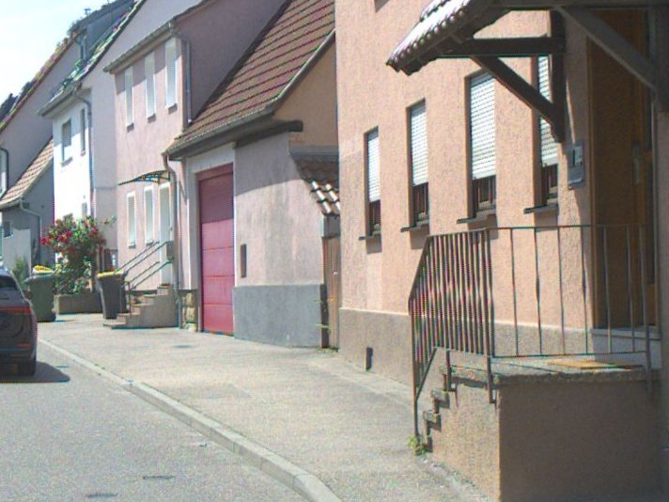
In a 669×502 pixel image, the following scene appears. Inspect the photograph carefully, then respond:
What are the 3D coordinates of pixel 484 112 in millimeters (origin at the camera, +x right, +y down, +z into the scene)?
(1286, -1152, 13522)

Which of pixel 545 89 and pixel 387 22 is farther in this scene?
pixel 387 22

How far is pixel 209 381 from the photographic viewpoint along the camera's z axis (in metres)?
17.3

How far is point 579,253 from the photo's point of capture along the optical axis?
1083cm

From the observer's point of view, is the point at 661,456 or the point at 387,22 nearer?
the point at 661,456

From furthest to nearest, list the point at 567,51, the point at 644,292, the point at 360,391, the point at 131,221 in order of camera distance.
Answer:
the point at 131,221 > the point at 360,391 > the point at 567,51 > the point at 644,292

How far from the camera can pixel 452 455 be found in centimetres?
1047

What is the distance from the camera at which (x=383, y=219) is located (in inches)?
718

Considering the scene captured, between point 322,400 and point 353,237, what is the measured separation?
17.3 feet

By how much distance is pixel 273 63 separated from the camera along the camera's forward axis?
27.3m

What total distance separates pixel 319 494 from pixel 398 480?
539 mm

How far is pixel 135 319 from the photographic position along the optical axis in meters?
31.1

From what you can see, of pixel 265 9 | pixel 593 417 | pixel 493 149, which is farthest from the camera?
pixel 265 9

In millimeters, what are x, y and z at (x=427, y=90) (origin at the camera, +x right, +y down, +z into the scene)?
(916, -1517, 15328)

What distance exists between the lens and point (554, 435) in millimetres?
9260

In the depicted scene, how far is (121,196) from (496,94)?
2430 centimetres

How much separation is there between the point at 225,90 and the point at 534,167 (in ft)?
61.1

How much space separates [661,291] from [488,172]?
405 centimetres

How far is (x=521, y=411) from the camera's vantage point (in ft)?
30.3

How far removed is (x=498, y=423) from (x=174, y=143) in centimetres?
2268

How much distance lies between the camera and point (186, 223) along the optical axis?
30466 millimetres

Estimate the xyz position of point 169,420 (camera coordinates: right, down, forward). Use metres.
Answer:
(-1.55, 1.53, 14.27)

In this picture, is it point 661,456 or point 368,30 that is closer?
point 661,456
